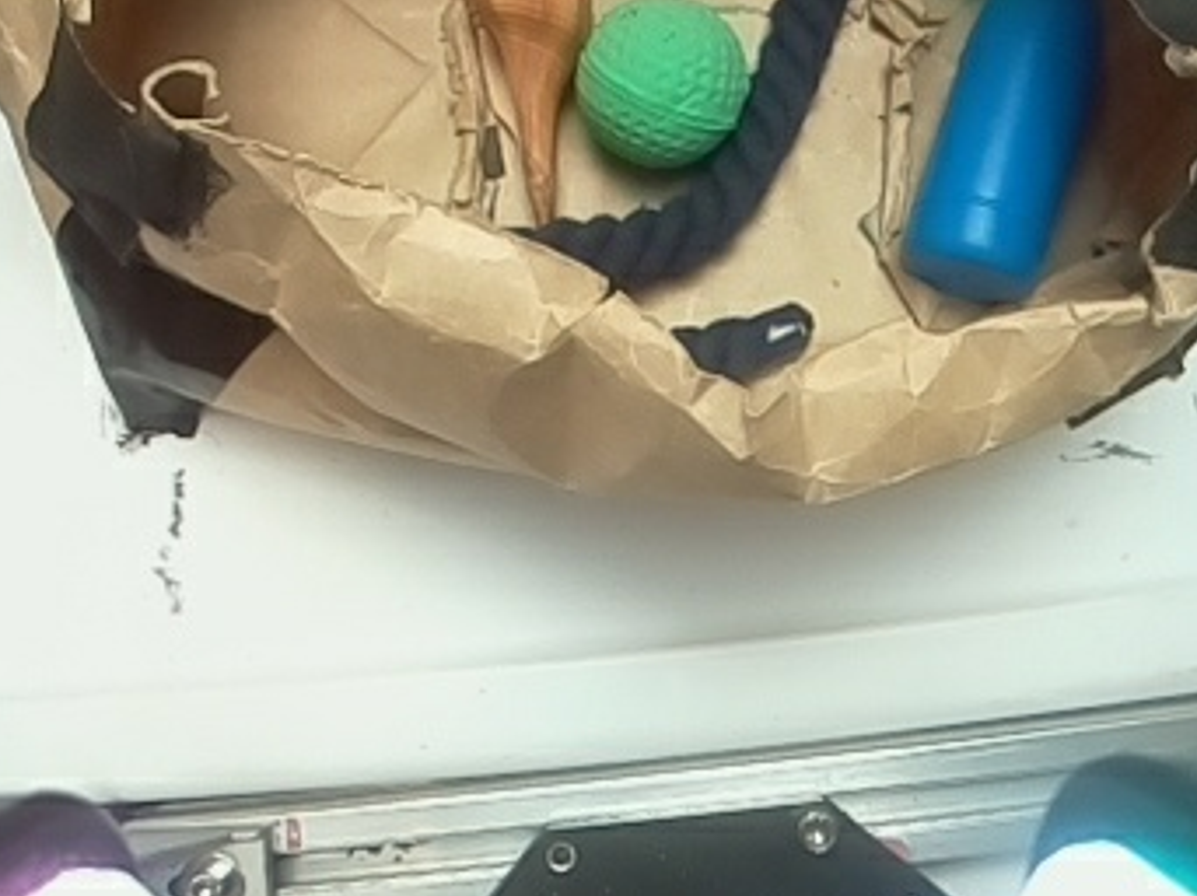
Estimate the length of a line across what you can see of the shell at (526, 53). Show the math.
Real size ≈ 2.4 cm
Edge pixels: (490, 66), (586, 33)
Apparent size = √((586 - 490)² + (66 - 33)²) = 102 px
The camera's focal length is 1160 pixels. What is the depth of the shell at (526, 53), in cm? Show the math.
Distance = focal length · real size / apparent size = 1160 · 2.4 / 102 = 27.3 cm
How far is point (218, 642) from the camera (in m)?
0.288
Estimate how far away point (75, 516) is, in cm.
29.1
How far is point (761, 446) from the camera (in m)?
0.177
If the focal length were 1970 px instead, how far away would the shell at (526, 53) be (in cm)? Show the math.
Distance = focal length · real size / apparent size = 1970 · 2.4 / 102 = 46.4 cm
